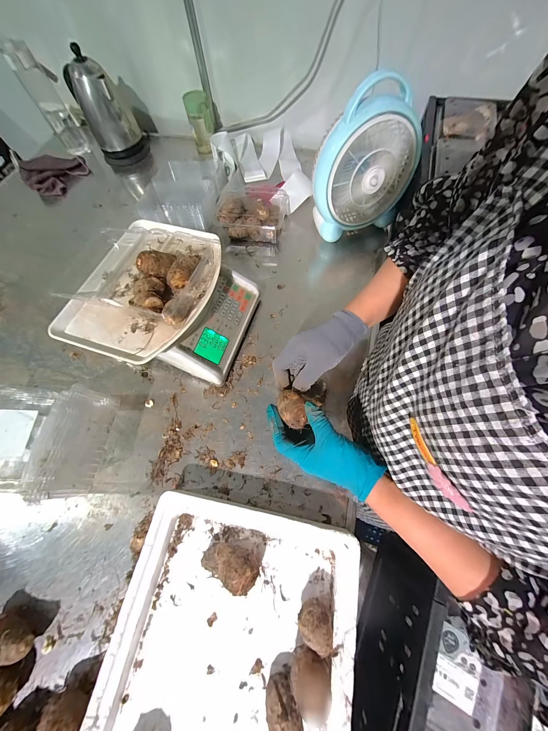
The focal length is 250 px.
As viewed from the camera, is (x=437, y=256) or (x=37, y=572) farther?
(x=37, y=572)

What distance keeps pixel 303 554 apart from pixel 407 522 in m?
0.181

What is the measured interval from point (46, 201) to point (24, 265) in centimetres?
23.6

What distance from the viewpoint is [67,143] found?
0.776 metres

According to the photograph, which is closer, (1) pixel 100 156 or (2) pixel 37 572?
(2) pixel 37 572

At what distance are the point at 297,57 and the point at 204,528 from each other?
50.87 inches

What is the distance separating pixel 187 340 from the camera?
1.459 feet

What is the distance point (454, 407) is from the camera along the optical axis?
0.173 metres

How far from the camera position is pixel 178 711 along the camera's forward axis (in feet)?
0.973

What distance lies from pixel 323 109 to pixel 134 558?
3.923 feet

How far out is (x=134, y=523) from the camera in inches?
15.65

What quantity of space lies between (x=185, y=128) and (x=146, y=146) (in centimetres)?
13.9

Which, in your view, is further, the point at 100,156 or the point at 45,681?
the point at 100,156

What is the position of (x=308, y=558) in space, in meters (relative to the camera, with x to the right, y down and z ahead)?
(0.050, 0.281, 0.359)

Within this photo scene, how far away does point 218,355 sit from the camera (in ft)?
1.550

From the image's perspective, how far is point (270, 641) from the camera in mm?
321

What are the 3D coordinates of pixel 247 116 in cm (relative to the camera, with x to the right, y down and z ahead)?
(-9.8, -92.5, 91.5)

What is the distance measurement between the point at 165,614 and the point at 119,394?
356 mm

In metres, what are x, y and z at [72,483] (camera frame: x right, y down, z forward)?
(-0.282, 0.164, 0.345)

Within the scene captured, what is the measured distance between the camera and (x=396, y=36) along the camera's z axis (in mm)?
559

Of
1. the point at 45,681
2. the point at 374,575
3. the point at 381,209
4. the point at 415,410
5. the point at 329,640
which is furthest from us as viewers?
the point at 381,209

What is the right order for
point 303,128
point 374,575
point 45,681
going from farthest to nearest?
1. point 303,128
2. point 374,575
3. point 45,681

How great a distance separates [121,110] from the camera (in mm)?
707
